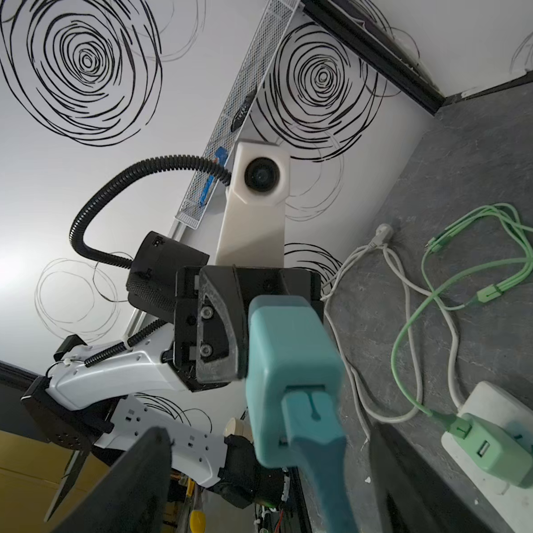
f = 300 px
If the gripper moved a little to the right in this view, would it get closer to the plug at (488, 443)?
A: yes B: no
A
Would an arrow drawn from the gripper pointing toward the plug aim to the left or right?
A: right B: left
A
